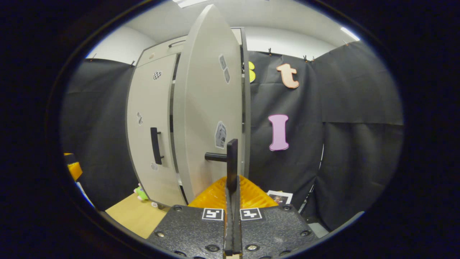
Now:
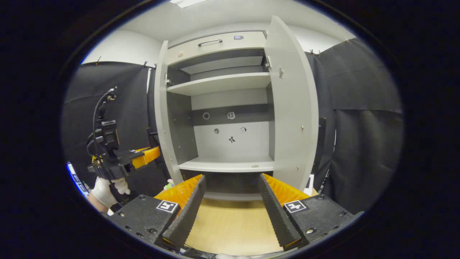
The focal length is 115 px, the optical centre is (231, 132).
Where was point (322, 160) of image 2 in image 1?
[306, 176]
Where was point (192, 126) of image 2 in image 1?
hidden
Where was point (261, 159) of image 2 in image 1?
hidden
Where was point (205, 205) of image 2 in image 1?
hidden
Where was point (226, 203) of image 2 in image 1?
hidden
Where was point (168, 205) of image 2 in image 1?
on the gripper
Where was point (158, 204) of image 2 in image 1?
on the gripper
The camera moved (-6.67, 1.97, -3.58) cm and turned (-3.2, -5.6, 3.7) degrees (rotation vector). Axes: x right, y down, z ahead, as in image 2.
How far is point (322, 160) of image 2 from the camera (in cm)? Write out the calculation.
In image 1: (306, 176)
Lens distortion: too large to triangulate
Depth by eye: about 39.1 cm
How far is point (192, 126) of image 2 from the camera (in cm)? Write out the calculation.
In image 1: hidden, so can't triangulate
Depth by eye: about 44.5 cm
